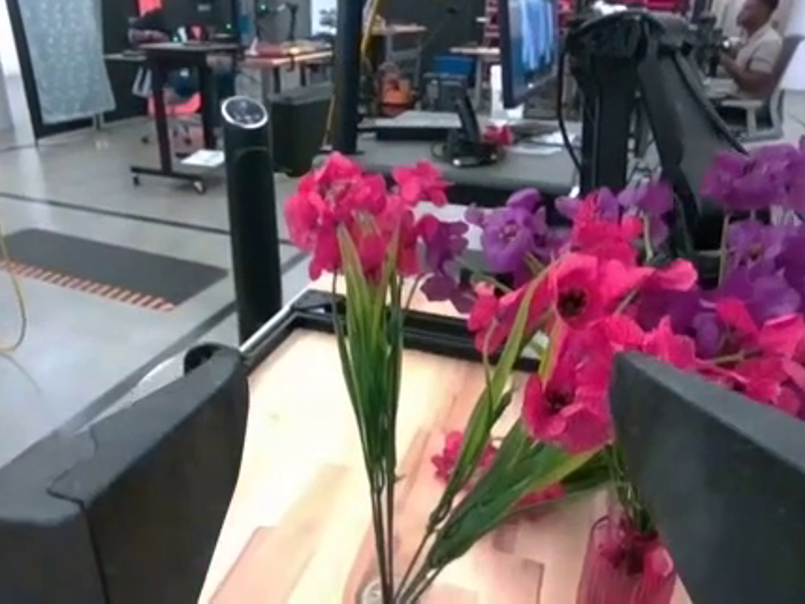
Q1. The distance from the gripper fingertips to the red vase is what?
A1. roughly 319 millimetres

